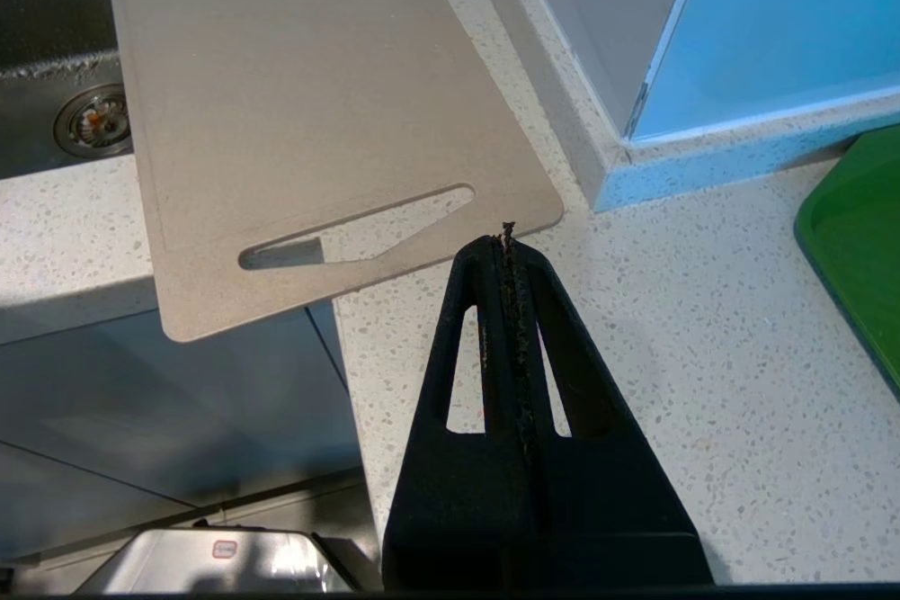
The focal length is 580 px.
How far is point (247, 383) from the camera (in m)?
0.573
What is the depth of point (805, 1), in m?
0.273
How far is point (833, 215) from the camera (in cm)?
37.2
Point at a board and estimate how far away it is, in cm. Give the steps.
Position in the image: (298, 105)
Edges: (135, 150), (501, 92)
Size in the image = √((501 − 135)² + (150 − 92)²) = 371 px
Physical size ≈ 25.5 cm
Depth = focal length × physical size / size in the image = 580 × 25.5 / 371 = 39.9 cm
